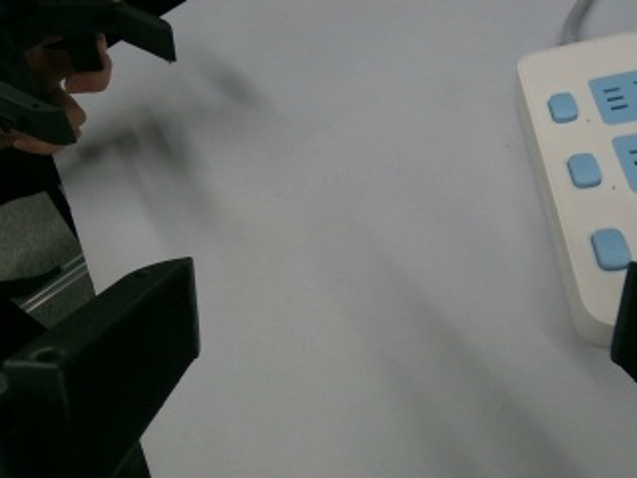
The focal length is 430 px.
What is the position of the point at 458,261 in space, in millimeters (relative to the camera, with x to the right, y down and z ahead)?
(73, 12, 219)

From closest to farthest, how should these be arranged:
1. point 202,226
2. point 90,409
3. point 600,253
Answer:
1. point 90,409
2. point 600,253
3. point 202,226

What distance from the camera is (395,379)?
0.201 m

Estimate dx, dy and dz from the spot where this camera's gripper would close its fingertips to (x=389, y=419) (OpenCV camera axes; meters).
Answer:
(0.012, 0.075, 0.082)

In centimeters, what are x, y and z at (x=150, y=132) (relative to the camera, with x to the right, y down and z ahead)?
(-14.3, -9.1, 38.5)

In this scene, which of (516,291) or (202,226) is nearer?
(516,291)

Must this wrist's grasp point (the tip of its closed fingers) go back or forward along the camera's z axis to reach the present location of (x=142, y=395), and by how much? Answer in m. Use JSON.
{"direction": "back", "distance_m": 0.035}

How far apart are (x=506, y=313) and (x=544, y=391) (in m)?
0.037

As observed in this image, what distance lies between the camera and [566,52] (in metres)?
0.228

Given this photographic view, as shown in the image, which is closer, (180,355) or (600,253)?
(180,355)

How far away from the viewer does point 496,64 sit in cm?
28.1

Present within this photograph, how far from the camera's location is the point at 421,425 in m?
0.186

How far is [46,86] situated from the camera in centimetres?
32.4

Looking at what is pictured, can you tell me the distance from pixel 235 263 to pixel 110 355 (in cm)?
20.6

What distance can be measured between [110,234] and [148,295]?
28.1cm

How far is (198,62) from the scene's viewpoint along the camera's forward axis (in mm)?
420

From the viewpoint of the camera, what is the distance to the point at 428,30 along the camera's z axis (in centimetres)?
32.5

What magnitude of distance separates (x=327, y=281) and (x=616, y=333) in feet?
0.545

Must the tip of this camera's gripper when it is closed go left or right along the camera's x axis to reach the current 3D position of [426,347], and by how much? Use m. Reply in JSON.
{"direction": "right", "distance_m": 0.032}

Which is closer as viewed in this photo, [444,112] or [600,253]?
[600,253]

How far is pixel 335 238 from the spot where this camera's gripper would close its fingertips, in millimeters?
145

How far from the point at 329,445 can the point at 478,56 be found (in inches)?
10.35

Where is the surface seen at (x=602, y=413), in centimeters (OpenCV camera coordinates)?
(11.3, 7.0, 16.2)

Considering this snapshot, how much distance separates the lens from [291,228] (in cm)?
27.2

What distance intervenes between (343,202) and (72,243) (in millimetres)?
1430

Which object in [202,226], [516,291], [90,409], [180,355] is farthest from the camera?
[202,226]

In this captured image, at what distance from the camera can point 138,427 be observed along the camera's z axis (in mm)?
75
